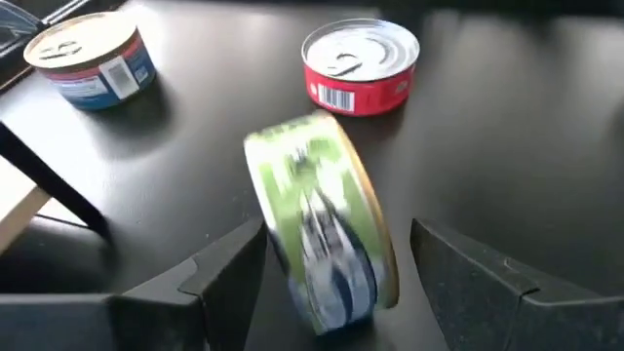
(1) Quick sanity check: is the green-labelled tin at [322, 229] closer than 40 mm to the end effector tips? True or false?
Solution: True
